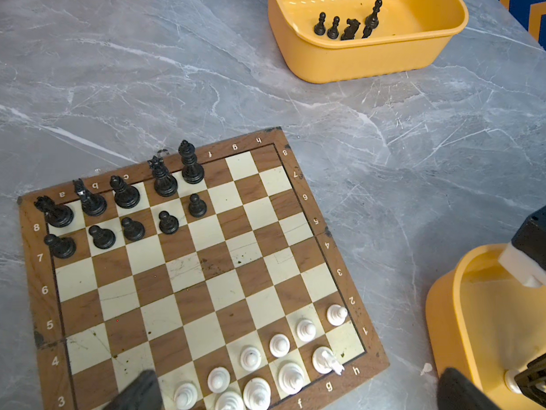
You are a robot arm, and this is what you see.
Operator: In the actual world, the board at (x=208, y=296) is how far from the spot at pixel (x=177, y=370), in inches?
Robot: 2
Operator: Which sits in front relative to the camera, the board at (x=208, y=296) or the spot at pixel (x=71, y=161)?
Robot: board at (x=208, y=296)
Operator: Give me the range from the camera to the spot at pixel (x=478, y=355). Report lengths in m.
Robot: 0.26
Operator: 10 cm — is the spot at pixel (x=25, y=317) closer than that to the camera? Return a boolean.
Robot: False
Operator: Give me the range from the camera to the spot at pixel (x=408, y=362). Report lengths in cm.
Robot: 25
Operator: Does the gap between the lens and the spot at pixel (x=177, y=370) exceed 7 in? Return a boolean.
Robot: True
